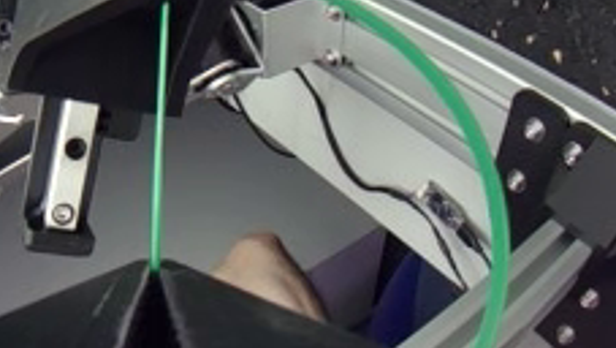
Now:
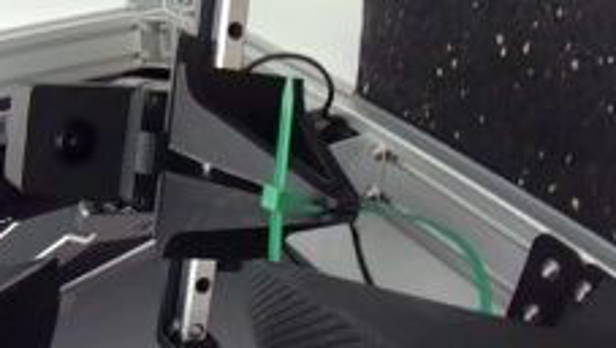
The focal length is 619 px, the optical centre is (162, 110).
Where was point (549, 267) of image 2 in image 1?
[533, 128]
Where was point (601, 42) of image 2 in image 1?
out of view
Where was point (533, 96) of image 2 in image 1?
out of view
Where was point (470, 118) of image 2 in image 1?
out of view
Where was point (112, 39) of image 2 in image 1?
out of view
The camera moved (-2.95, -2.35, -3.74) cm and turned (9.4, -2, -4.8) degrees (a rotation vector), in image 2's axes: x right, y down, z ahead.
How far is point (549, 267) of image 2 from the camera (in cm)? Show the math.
In image 1: (533, 128)
Lens distortion: too large to triangulate
Estimated depth ≈ 32.9 cm
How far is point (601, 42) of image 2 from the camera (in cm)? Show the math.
In image 1: out of view, so can't triangulate
Estimated depth ≈ 29.7 cm
